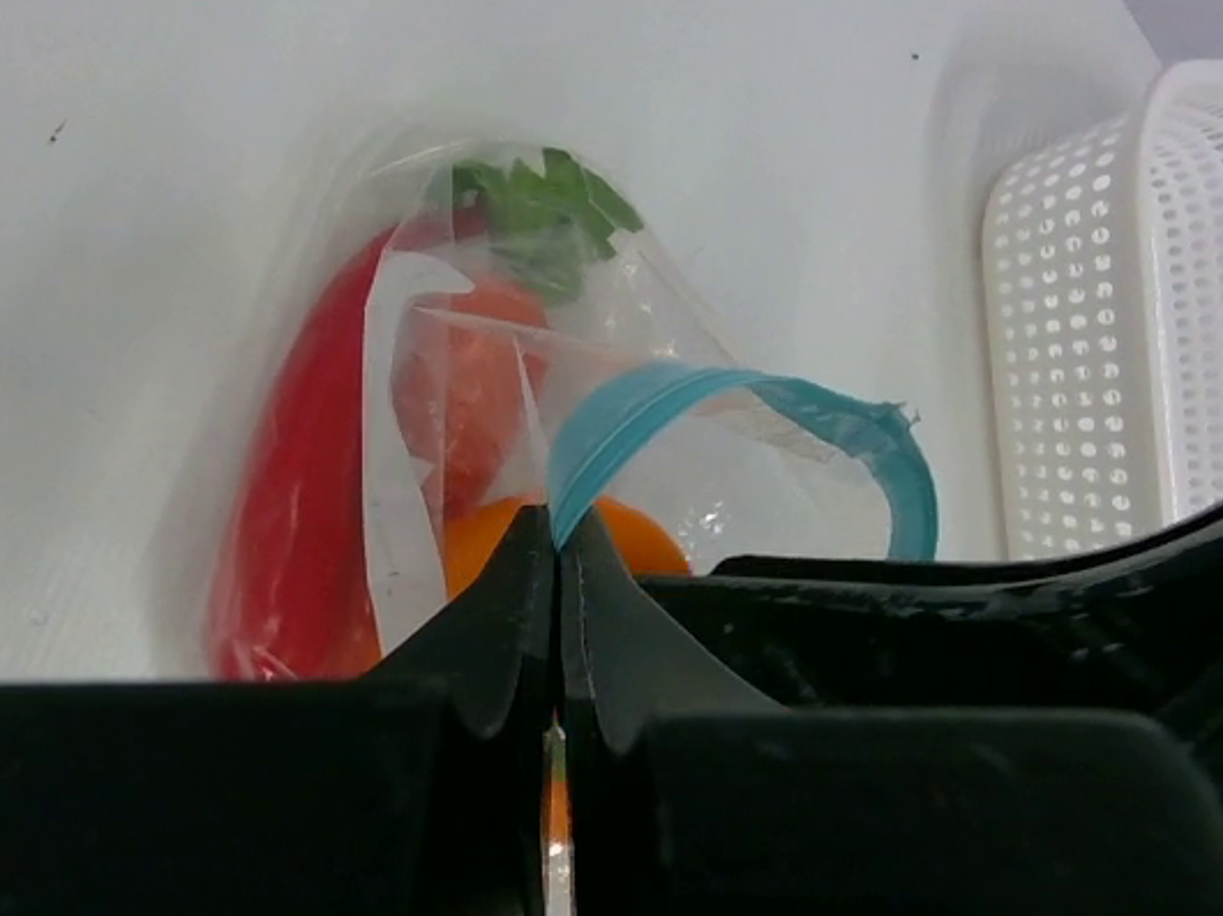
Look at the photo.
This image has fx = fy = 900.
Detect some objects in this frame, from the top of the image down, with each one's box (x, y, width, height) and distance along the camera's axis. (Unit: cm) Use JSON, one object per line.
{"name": "green leaf", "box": [542, 148, 44, 53], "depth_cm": 30.0}
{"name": "green leaf", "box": [508, 159, 41, 46], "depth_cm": 29.1}
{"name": "green leaf", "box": [450, 162, 55, 43], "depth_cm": 27.9}
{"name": "green leaf", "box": [582, 168, 62, 65], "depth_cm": 30.9}
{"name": "green leaf", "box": [505, 194, 51, 46], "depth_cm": 29.1}
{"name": "green leaf", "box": [577, 203, 39, 55], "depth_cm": 30.8}
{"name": "red chili pepper", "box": [210, 215, 240, 463], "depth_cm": 23.0}
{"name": "green leaf", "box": [494, 233, 90, 72], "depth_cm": 29.7}

